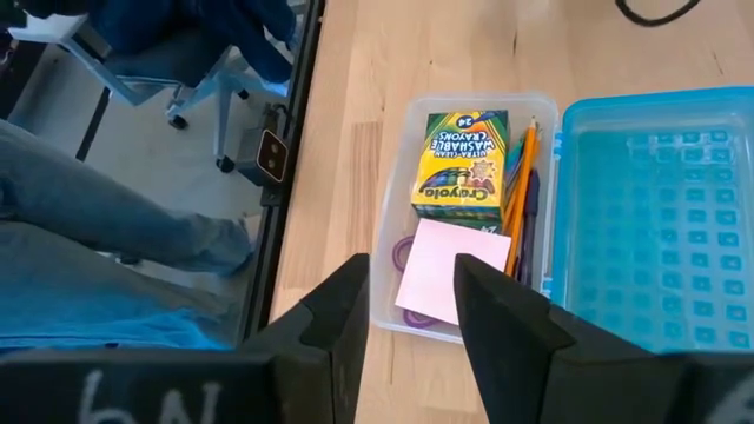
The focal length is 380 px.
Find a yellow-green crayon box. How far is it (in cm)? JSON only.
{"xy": [460, 187], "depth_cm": 30.9}
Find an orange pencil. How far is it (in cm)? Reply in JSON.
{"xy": [520, 194], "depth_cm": 31.7}
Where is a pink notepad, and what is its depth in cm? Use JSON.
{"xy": [443, 240], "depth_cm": 31.6}
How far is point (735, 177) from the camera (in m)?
0.280
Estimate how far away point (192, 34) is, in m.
1.071
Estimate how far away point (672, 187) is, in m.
0.291
